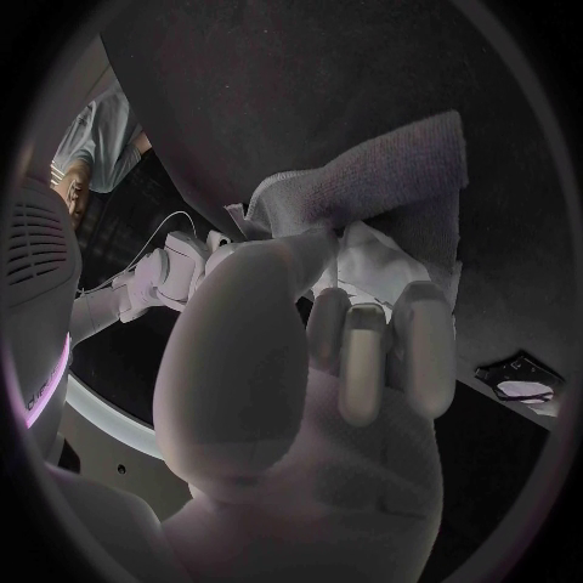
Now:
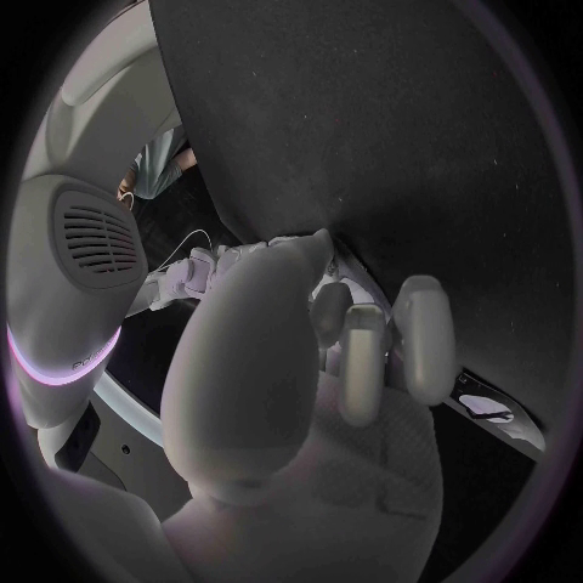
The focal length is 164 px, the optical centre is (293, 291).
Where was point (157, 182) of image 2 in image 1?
[113, 171]
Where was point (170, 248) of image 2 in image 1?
[137, 244]
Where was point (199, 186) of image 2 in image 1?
[164, 170]
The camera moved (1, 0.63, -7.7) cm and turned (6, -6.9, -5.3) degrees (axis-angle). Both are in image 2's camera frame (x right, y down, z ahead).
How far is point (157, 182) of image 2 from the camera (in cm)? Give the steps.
Same point in image 1: (113, 171)
Lens distortion: too large to triangulate
Depth ~ 50.8 cm
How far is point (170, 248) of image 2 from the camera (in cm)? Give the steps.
Same point in image 1: (137, 244)
Lens distortion: too large to triangulate
Depth ~ 99.0 cm
